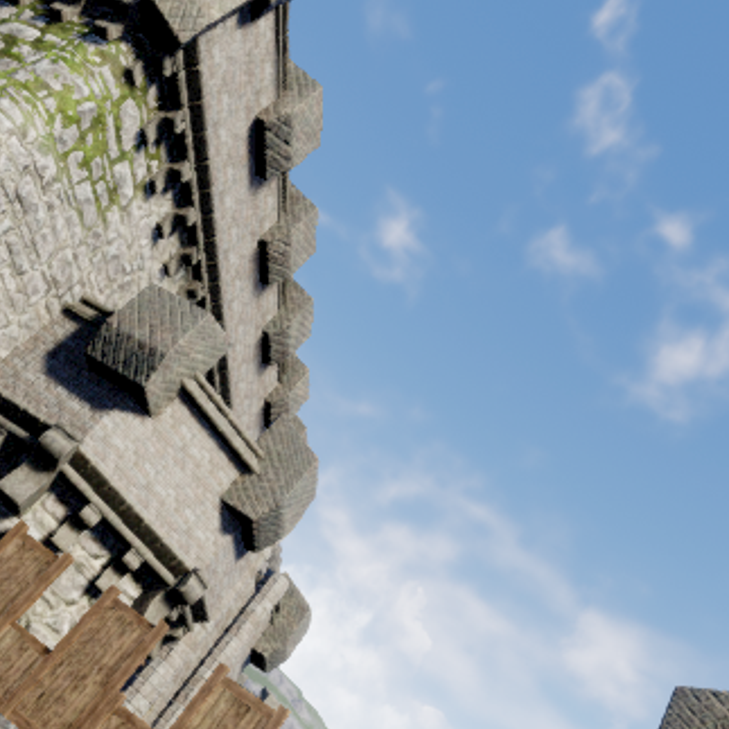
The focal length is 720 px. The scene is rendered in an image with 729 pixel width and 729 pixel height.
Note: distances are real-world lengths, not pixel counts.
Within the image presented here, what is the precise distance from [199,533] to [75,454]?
260 centimetres

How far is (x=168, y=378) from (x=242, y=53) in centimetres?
636

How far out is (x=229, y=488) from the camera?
12.8 m

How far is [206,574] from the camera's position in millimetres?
12416

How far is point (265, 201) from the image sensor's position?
17.0m

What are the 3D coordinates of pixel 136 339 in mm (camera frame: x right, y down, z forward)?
(-3850, -356, 11819)

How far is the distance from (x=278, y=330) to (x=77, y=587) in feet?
32.8

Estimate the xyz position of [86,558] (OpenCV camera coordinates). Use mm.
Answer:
(-4682, 3268, 11325)

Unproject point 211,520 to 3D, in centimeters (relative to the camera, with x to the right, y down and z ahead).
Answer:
(-281, 284, 1248)

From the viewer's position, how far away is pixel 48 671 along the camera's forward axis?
9030 mm

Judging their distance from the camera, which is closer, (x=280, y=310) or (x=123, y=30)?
(x=123, y=30)

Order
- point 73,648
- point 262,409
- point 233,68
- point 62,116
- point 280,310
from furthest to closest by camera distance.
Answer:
point 262,409, point 280,310, point 233,68, point 62,116, point 73,648

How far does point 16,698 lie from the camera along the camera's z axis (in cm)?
870

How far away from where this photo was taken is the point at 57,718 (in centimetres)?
864

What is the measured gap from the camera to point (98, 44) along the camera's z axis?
1202 cm

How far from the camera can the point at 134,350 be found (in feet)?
38.5

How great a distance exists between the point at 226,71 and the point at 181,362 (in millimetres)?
5574

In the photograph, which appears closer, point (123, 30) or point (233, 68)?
point (123, 30)

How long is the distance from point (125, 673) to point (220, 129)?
399 inches

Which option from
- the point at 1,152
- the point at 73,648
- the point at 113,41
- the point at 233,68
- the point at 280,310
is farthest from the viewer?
the point at 280,310

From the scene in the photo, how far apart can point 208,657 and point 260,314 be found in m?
8.82

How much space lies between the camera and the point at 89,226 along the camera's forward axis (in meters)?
12.7
